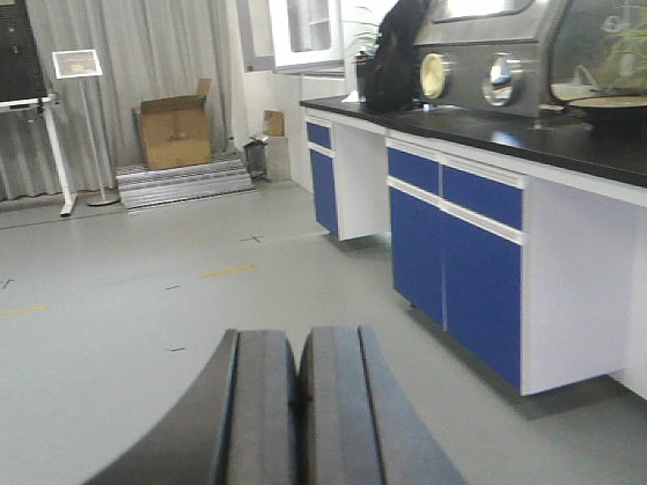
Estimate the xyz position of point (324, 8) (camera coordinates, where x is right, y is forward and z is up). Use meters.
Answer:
(0.006, 2.928, 1.212)

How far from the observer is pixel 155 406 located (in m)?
1.762

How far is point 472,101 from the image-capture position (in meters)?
1.811

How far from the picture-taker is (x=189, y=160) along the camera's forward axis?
439.3 cm

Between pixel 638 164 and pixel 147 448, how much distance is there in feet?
3.924

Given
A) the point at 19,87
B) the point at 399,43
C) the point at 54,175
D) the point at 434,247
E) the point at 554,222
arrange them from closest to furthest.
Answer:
1. the point at 554,222
2. the point at 434,247
3. the point at 399,43
4. the point at 19,87
5. the point at 54,175

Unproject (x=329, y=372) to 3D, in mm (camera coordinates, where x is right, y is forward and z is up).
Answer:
(1, 102, -23)

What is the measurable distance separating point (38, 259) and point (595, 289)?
2842 mm

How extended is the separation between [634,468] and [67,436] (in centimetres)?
148.8

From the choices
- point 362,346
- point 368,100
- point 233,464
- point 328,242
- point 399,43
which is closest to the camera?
point 233,464

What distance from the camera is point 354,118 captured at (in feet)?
7.540

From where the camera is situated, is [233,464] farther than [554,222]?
No

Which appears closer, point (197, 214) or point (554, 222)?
point (554, 222)

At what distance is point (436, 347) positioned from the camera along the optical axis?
1976 millimetres

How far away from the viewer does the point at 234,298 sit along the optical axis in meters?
2.483

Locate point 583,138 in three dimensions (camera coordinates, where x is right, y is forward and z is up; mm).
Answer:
(608, 1367, 245)

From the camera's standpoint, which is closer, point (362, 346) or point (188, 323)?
point (362, 346)

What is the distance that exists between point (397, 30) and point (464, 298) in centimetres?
99.2

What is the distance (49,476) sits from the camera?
1500 mm

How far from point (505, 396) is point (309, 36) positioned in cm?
205.6

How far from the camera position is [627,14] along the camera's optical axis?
1494 millimetres

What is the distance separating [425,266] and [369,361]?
1.911 m

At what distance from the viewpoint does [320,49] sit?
2985mm
